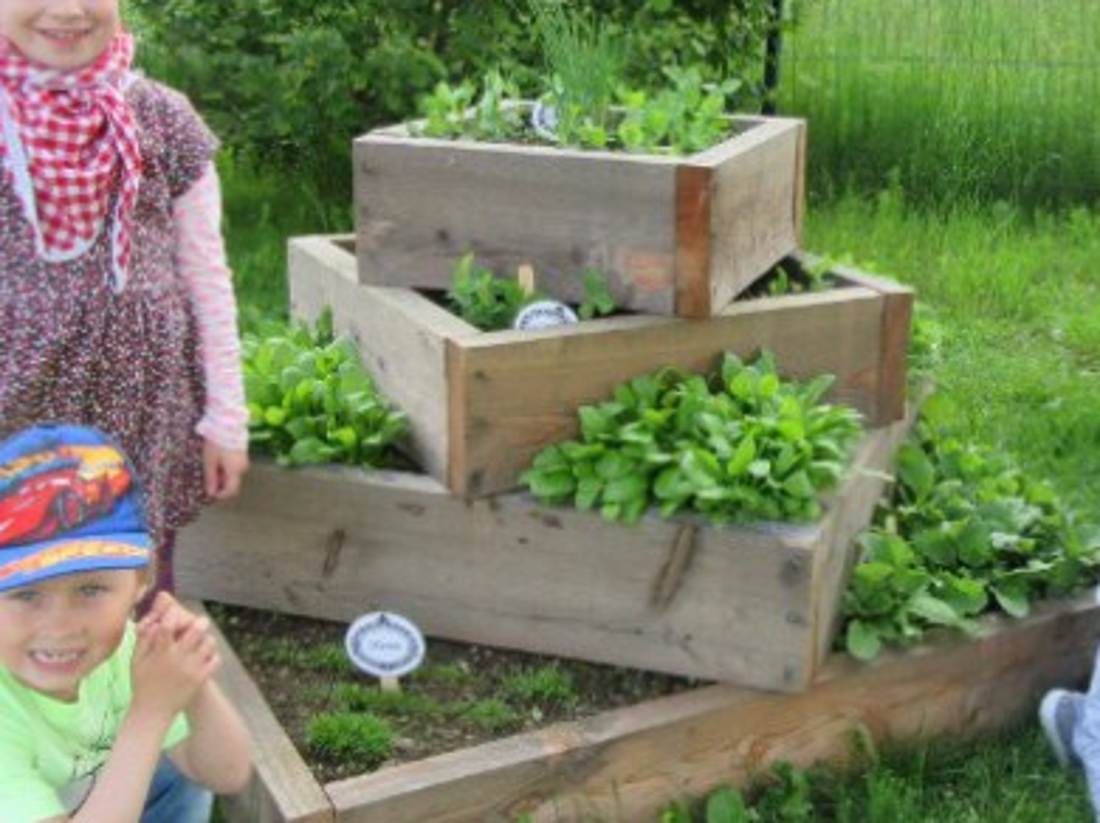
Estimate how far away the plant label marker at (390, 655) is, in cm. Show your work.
Edges: (352, 621), (417, 670)
True span across the line of sight ≈ 15.1 cm
Apparent span = √((417 - 352)² + (670 - 621)²) = 81 px
Focal length ≈ 1580 px
Depth = focal length × true span / apparent span = 1580 × 15.1 / 81 = 294.5 cm
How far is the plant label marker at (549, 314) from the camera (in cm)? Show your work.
Edges: (510, 324), (579, 318)
True span across the line of sight ≈ 13.6 cm
Apparent span = √((579 - 510)² + (324 - 318)²) = 69 px
Depth = focal length × true span / apparent span = 1580 × 13.6 / 69 = 311.4 cm
